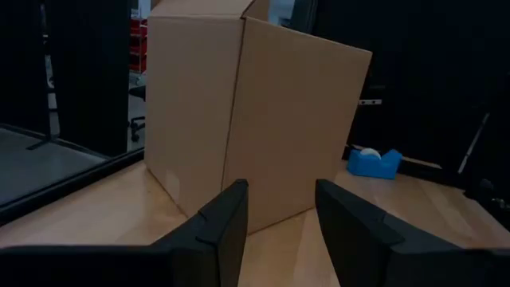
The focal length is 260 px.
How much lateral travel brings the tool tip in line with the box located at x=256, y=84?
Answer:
1.2 centimetres left, roughly.
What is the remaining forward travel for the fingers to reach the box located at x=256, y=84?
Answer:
16.2 centimetres or so.
